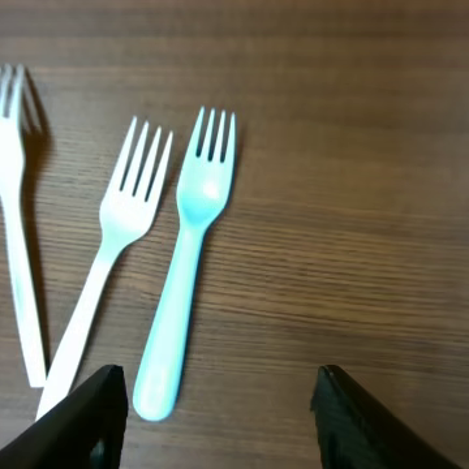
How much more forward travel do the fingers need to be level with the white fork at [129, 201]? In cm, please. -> 12.7 centimeters.
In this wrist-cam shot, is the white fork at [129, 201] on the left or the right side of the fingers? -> Left.
